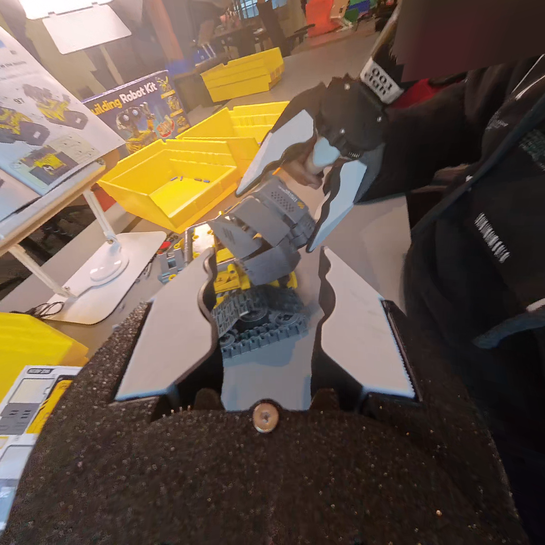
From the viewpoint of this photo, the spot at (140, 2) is 52.4 centimetres away.
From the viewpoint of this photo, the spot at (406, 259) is 29.8 centimetres away.
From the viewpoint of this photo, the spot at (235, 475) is 4.3 centimetres away.
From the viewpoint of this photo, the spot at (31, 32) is 50.4 centimetres away.
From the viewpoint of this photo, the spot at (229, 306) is 23.4 centimetres away.
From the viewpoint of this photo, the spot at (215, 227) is 17.5 centimetres away.
